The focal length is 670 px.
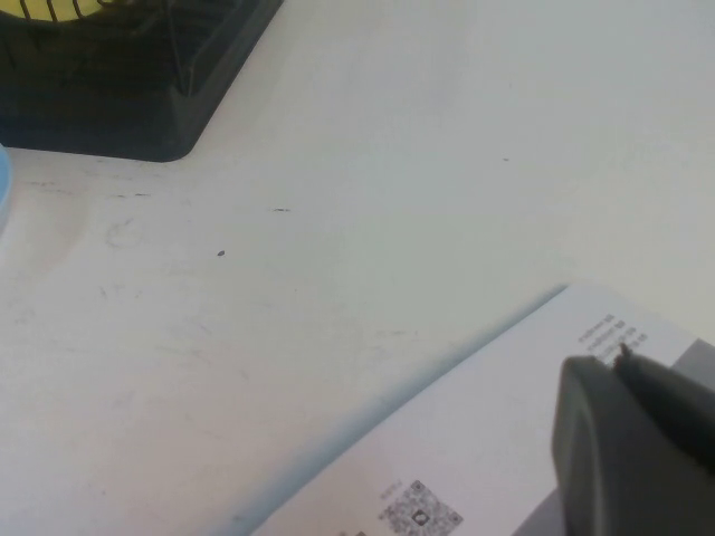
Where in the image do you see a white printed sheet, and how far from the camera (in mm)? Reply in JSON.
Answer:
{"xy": [479, 447], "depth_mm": 253}

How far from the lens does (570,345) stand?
294 millimetres

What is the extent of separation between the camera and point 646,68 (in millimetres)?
514

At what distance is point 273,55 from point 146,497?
0.381 metres

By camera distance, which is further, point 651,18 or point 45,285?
point 651,18

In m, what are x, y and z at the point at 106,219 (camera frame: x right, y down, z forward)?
(-0.130, -0.030, 0.364)

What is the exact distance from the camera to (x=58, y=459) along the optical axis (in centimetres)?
25.1

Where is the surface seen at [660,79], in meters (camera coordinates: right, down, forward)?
(0.230, -0.144, 0.501)

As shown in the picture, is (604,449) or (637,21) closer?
(604,449)

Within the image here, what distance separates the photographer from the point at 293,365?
287mm

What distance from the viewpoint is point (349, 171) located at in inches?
15.84

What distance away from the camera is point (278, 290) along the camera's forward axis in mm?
322

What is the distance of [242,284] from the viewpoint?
0.326 m

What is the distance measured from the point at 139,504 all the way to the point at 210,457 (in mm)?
29

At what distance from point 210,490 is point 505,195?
9.18 inches

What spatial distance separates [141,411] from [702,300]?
256 millimetres

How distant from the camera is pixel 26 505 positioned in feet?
0.777
